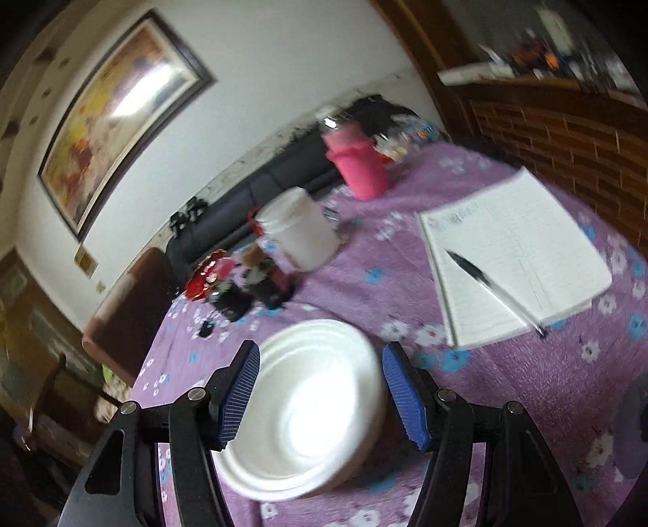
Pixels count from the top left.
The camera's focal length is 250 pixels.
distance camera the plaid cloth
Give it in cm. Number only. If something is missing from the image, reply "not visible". not visible
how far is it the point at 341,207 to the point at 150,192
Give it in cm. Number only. 171.3
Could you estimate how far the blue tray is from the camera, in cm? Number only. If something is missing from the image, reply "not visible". not visible
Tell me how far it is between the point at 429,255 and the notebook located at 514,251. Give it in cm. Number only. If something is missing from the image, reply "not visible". 10.2
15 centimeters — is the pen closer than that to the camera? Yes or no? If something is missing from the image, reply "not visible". No.
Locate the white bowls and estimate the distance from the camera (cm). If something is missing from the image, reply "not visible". 308,405, 20.8 centimeters
